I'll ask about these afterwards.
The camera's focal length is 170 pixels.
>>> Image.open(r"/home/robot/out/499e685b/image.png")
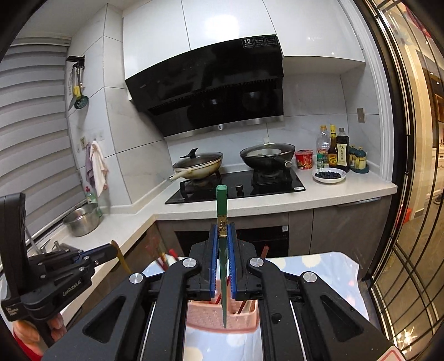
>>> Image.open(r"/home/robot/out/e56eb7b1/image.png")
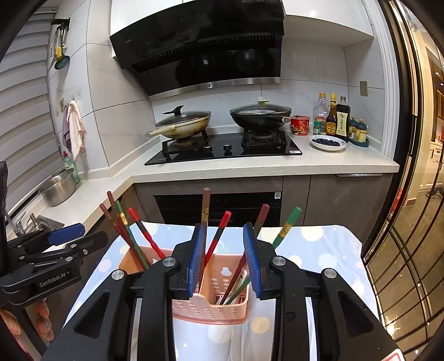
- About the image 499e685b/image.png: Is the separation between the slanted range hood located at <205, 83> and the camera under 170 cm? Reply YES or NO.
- YES.
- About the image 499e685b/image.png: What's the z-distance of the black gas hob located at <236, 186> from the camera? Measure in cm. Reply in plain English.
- 88.0 cm.
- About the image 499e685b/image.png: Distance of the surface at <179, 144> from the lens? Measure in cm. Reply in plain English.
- 131.5 cm.
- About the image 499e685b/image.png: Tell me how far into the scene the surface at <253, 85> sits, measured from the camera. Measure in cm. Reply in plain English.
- I'd say 87.2 cm.
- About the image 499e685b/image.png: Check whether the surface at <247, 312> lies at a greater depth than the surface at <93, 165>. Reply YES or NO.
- NO.
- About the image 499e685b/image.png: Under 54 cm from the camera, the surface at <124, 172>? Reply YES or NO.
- NO.
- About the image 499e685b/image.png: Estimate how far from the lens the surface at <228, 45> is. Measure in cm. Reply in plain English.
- That's 63.6 cm.
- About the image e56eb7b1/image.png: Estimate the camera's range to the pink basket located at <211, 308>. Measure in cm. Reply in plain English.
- I'd say 19.4 cm.
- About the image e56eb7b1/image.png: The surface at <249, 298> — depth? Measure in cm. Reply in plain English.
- Around 27.9 cm.
